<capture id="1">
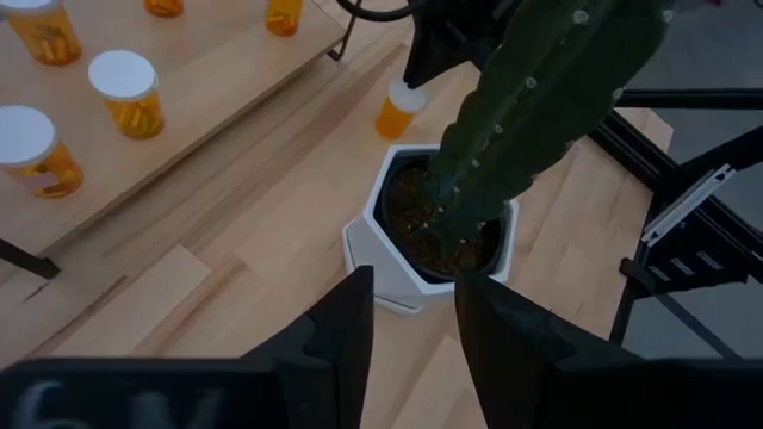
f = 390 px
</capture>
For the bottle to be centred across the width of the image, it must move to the right.
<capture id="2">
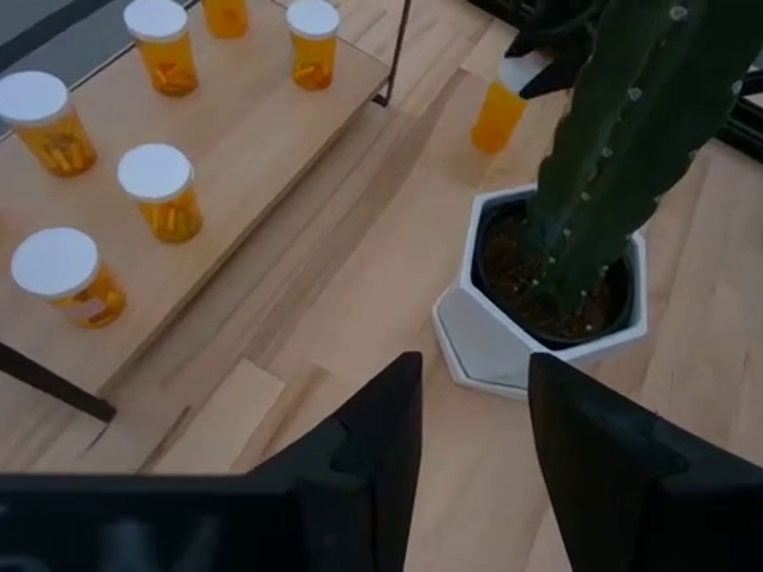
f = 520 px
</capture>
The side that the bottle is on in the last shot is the left.
